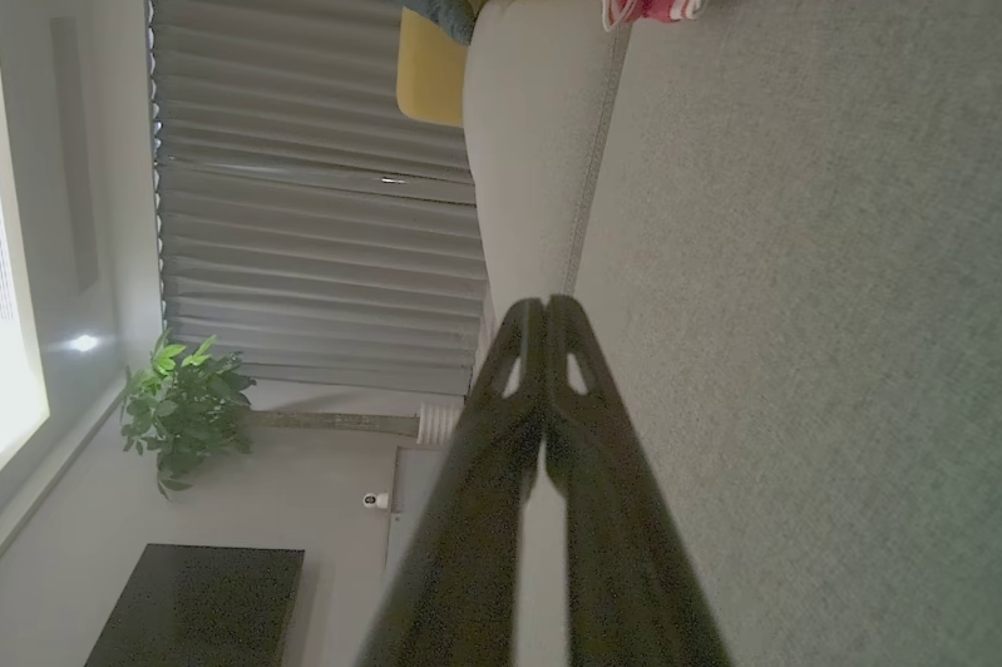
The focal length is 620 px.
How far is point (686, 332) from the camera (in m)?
0.25
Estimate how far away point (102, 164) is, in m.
3.58
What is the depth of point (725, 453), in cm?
21.4
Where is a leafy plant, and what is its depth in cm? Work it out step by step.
Location: (184, 391)
Opposite edges: (181, 489), (192, 353)
Apparent span = √((192 - 181)² + (489 - 353)²) = 136 px
True span ≈ 73.9 cm
Distance = focal length × true span / apparent span = 620 × 73.9 / 136 = 336.9 cm
